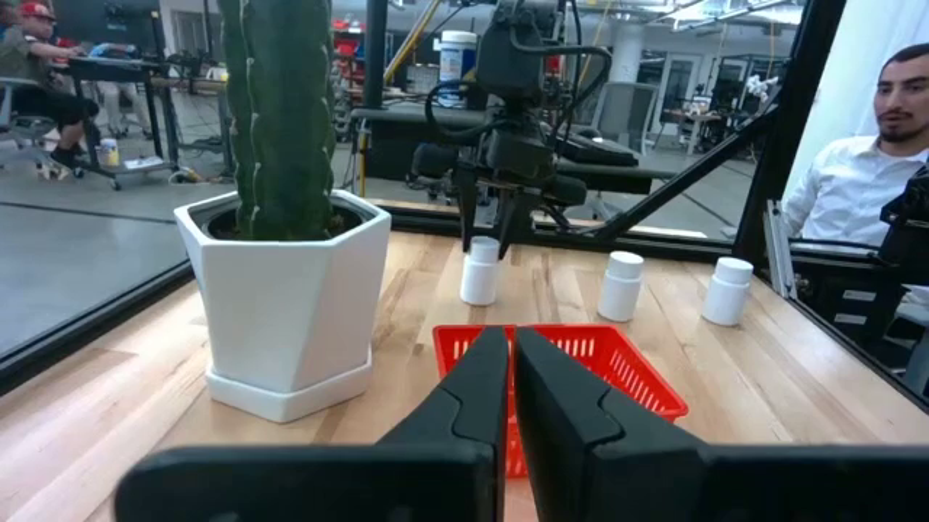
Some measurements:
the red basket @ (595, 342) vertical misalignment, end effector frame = 5.7 inches down
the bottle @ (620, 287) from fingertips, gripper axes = 6.2 inches right, 5.8 inches down, 15.4 inches forward
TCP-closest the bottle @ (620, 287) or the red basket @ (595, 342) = the red basket
